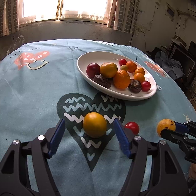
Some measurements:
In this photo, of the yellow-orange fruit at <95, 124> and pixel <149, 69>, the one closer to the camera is the yellow-orange fruit at <95, 124>.
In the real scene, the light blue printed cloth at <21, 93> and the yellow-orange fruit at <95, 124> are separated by 17.8 centimeters, point to point.
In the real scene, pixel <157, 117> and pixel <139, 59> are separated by 33.4 centimeters, point to point.
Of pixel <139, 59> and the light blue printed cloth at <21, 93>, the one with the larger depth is pixel <139, 59>.
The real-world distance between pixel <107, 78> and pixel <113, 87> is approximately 3.0 centimeters.
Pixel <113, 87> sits 23.1 centimeters from the camera.
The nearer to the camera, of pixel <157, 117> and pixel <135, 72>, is pixel <157, 117>.
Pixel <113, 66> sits 19.9 centimeters from the camera.
